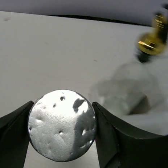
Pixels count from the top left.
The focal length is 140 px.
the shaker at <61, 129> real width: 5.4 cm
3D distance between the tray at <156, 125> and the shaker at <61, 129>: 33.5 cm
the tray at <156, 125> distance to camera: 35.1 cm
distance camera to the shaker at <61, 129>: 10.9 cm
